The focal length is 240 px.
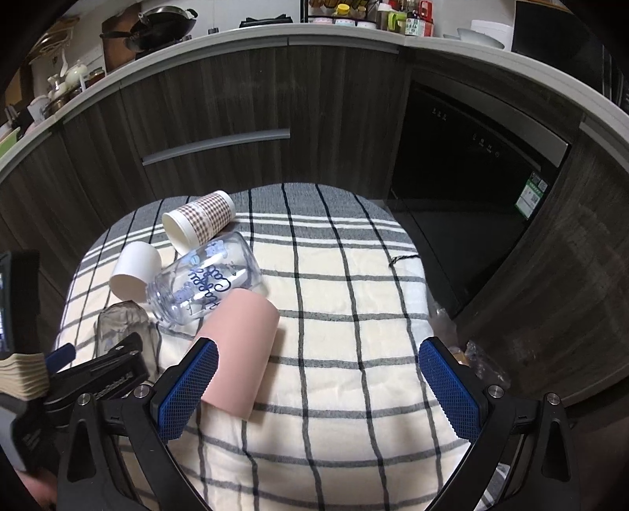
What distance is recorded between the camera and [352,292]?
279mm

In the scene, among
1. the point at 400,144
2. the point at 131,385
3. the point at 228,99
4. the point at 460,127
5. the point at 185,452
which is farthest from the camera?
the point at 400,144

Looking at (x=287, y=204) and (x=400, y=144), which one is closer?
(x=287, y=204)

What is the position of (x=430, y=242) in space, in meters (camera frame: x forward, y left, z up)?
(0.714, -0.359, 0.088)

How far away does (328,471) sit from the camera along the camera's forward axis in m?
0.158

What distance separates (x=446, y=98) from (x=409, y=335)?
615mm

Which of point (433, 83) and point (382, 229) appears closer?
point (382, 229)

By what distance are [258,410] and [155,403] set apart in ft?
0.531

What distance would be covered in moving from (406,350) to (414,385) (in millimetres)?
40

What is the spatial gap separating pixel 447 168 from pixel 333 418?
644 millimetres

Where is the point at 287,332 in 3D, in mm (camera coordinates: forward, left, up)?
(247, 32, -66)

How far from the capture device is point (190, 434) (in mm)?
169

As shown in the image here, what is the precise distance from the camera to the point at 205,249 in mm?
225

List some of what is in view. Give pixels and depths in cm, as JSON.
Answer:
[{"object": "pink cup", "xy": [240, 353], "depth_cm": 17.3}, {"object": "black appliance", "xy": [471, 196], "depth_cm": 47.6}]

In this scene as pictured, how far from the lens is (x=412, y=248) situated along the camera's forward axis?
32.7 centimetres

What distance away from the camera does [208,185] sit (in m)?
0.840

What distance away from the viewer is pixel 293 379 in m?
0.216

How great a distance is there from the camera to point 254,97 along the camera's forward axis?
616 mm
